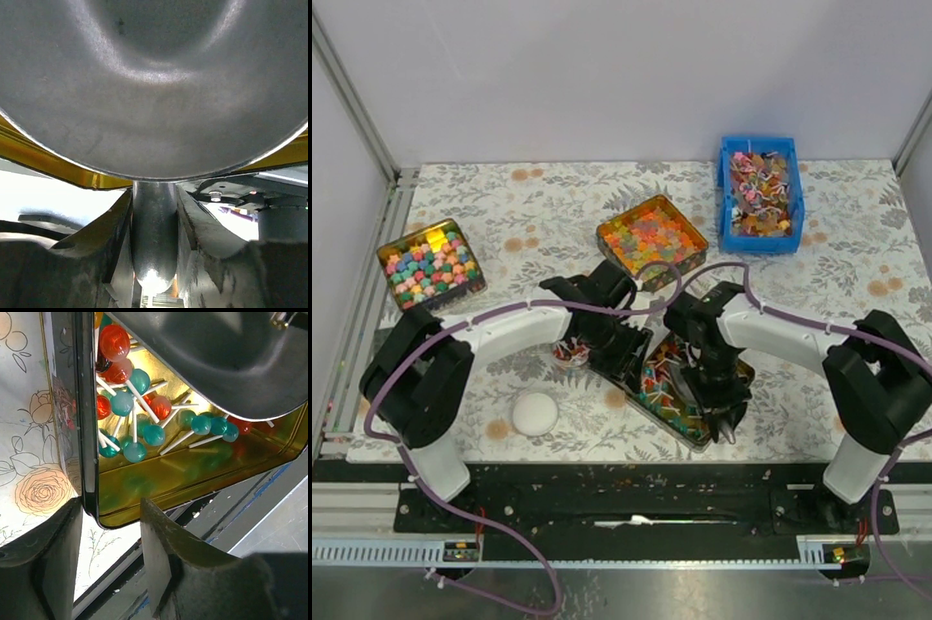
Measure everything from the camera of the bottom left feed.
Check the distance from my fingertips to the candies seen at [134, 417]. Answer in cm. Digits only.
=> 5.8
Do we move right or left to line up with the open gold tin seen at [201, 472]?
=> right
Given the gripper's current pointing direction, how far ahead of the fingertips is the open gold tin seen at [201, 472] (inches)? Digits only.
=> 1.5
